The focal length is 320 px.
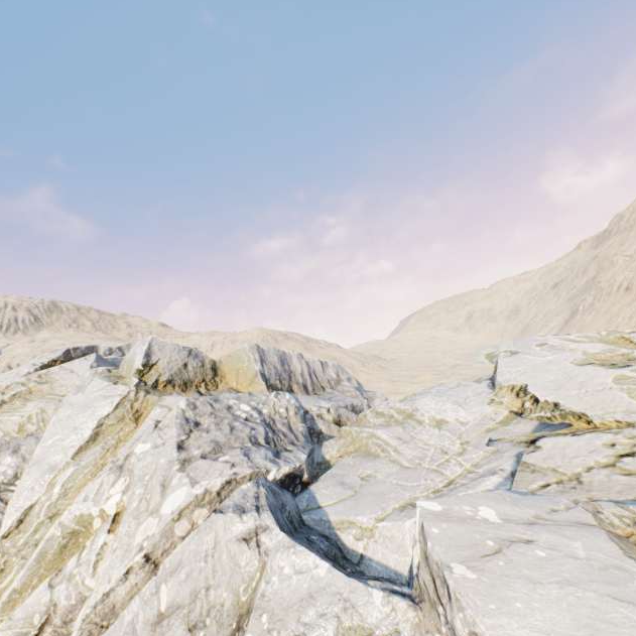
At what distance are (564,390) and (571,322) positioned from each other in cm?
7046

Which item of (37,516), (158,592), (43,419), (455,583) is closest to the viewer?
(455,583)

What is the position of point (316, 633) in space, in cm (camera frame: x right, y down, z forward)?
(-2, 464, 474)

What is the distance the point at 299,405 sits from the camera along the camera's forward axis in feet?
55.3

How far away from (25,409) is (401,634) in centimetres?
2609

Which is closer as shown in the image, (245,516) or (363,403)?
(245,516)

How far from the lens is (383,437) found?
1267 cm

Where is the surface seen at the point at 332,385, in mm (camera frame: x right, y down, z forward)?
(1171, 5740, 27036)

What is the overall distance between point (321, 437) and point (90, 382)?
579 inches

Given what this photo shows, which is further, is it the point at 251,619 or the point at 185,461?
the point at 185,461

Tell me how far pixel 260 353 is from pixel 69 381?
14376 millimetres

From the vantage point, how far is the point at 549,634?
3.39 m

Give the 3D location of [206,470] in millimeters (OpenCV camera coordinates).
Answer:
(-3112, 4255, 8982)

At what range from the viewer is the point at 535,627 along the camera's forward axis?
136 inches

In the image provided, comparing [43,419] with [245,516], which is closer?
[245,516]

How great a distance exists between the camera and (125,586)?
7338 mm

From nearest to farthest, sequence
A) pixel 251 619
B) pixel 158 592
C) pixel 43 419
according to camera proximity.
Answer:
pixel 251 619 < pixel 158 592 < pixel 43 419

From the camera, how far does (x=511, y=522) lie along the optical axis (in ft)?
16.0

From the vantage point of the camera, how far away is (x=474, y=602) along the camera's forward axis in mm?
3779

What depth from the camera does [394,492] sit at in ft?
29.1

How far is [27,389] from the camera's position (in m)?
23.2

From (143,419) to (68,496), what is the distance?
419 cm

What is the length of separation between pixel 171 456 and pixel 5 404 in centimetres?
2069
